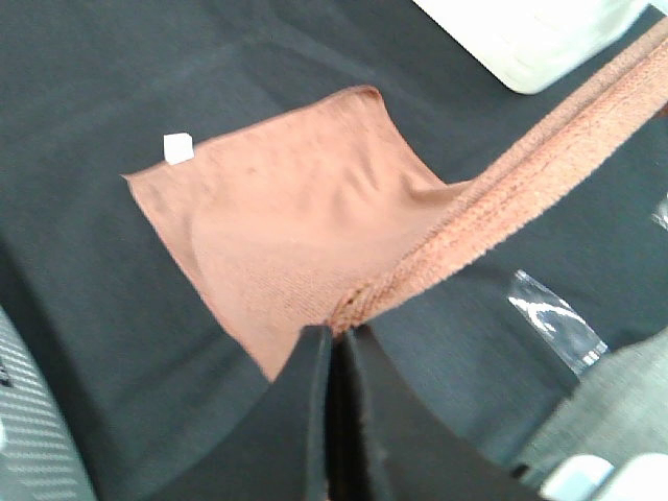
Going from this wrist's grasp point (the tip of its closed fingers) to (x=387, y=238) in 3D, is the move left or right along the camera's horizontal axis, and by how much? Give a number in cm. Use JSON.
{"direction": "right", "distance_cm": 6.1}

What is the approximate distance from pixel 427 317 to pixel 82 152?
0.429 m

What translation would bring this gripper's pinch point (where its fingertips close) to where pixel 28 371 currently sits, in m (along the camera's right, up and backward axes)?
(-0.255, -0.089, -0.317)

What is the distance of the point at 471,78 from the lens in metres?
0.659

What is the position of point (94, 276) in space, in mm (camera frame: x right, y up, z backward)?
(-246, -50, -538)

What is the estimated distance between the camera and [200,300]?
53.1 cm

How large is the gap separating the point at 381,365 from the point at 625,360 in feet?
1.730

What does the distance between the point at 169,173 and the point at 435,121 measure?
1.055ft

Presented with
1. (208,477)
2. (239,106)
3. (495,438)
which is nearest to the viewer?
(208,477)

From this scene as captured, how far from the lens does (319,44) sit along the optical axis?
67.3 cm

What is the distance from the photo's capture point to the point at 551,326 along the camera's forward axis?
534mm

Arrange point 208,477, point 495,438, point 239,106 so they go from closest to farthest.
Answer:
point 208,477 < point 495,438 < point 239,106

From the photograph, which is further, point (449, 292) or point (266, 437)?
point (449, 292)

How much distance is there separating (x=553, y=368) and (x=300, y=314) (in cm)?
25.8

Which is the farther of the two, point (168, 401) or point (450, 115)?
point (450, 115)

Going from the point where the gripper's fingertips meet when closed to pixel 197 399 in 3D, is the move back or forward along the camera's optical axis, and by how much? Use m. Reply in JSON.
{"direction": "forward", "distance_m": 0.372}

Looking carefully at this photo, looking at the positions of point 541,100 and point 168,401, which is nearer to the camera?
point 168,401

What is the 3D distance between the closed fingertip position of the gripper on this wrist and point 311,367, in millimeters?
27

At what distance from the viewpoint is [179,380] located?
49.8 cm

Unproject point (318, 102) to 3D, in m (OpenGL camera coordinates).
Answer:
(-0.016, 0.154, -0.634)

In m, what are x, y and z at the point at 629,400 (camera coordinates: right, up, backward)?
(0.292, -0.169, -0.510)

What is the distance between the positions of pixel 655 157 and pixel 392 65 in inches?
13.20

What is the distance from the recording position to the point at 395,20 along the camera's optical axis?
694 mm

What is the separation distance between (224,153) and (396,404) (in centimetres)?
54.7

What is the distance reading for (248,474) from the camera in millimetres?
64

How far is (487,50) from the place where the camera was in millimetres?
673

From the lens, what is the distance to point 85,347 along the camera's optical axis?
19.99 inches
